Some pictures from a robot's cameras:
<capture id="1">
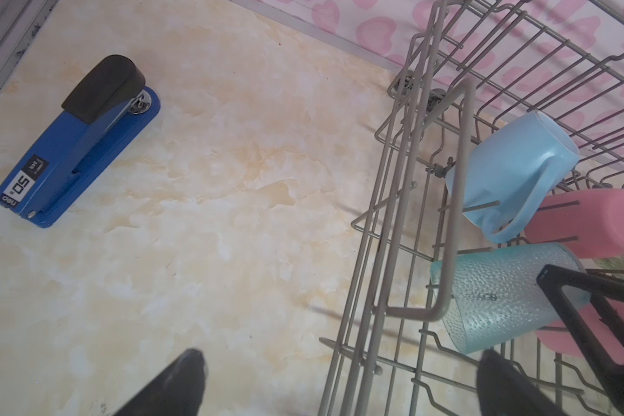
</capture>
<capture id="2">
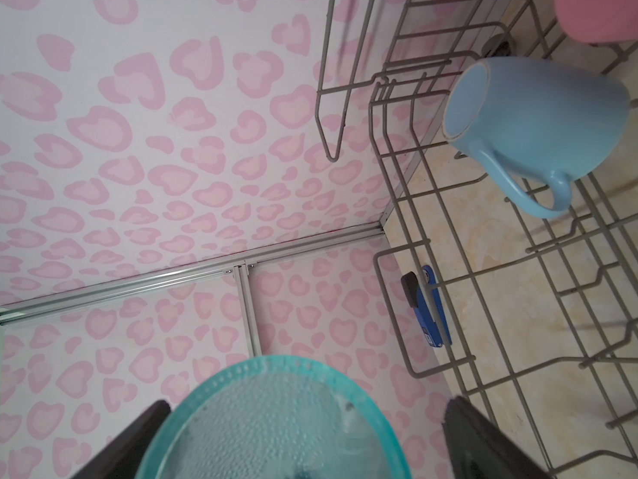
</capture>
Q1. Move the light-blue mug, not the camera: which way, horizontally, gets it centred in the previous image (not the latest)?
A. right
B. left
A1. B

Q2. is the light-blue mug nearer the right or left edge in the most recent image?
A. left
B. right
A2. B

